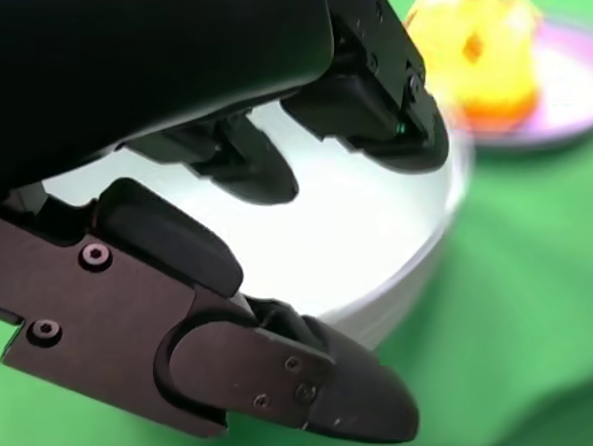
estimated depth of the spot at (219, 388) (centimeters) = 11.0
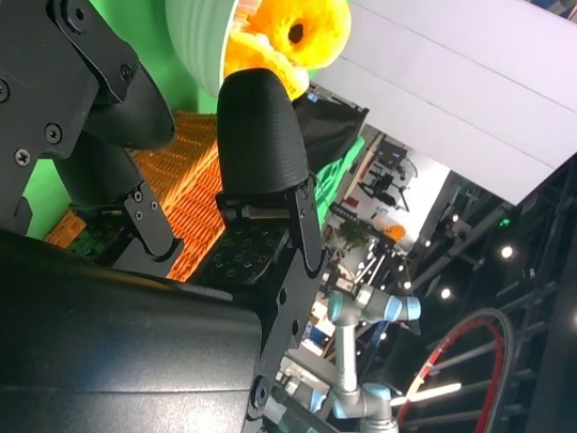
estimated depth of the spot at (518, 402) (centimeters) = 388.2
